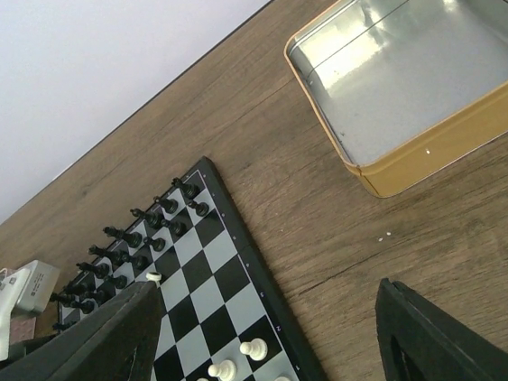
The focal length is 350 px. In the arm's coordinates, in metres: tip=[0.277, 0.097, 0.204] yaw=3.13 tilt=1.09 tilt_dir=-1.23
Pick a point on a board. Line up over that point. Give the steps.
Board: pixel (222, 299)
Spot straight below the gripper: (426, 354)
Offset right in the image ≈ -0.160 m
Offset up in the image ≈ 0.049 m
Image right, in the arm's axes = (cos(yaw), sin(yaw)) = (cos(3.13), sin(3.13)) = (-1.000, 0.012)
Image up, in the arm's axes = (-sin(yaw), cos(yaw)) = (-0.012, -1.000)
Move = offset right × image right + offset up × image up = -0.160 × (-1.000, 0.012) + 0.049 × (-0.012, -1.000) = (0.159, -0.051) m
New position = tip + move = (0.277, 0.097) + (0.159, -0.051) = (0.436, 0.046) m
Distance to move = √(0.159² + (-0.051)²) = 0.167 m
Lined up to begin with (within 0.02 m)? 0.167 ≥ 0.02, so no
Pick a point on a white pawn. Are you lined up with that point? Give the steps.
White pawn: pixel (256, 348)
Spot straight below the gripper: (426, 354)
Offset right in the image ≈ -0.118 m
Offset up in the image ≈ 0.007 m
Image right, in the arm's axes = (cos(yaw), sin(yaw)) = (cos(3.13), sin(3.13)) = (-1.000, 0.012)
Image up, in the arm's axes = (-sin(yaw), cos(yaw)) = (-0.012, -1.000)
Move = offset right × image right + offset up × image up = -0.118 × (-1.000, 0.012) + 0.007 × (-0.012, -1.000) = (0.118, -0.008) m
New position = tip + move = (0.277, 0.097) + (0.118, -0.008) = (0.395, 0.089) m
Distance to move = √(0.118² + (-0.008)²) = 0.118 m
Lined up (within 0.02 m)? 0.118 ≥ 0.02, so no
